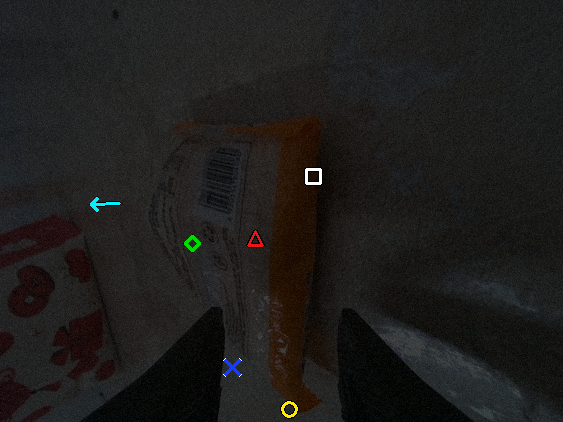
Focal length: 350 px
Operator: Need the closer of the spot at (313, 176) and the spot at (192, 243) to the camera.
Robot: spot at (313, 176)
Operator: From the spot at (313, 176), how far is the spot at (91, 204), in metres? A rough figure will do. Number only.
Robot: 0.30
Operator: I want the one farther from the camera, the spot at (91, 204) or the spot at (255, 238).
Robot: spot at (91, 204)
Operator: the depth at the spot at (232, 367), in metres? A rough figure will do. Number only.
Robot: 0.19
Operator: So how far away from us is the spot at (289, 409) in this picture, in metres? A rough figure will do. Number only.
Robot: 0.15
